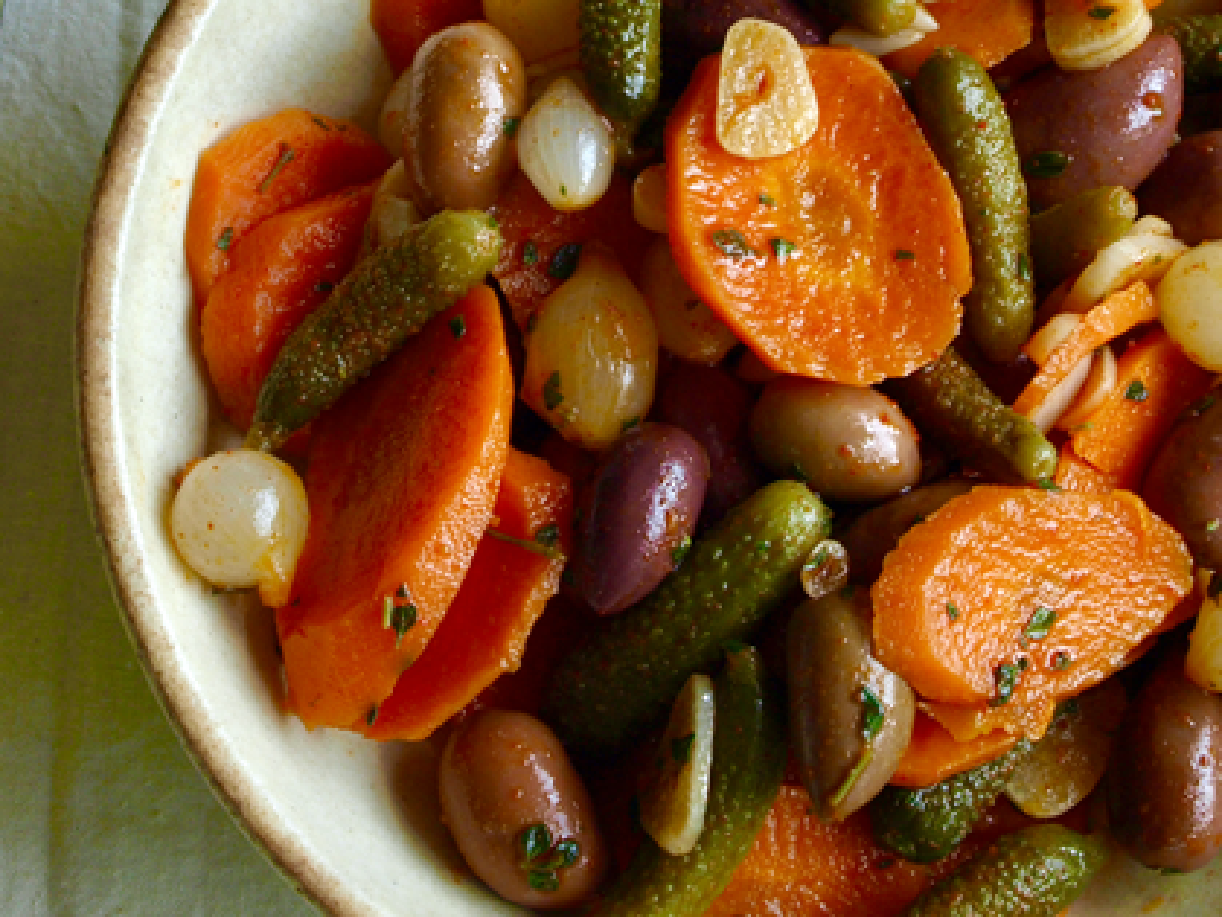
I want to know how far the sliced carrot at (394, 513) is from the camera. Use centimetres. 30.9 cm.
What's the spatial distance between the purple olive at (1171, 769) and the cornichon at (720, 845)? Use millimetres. 54 mm.
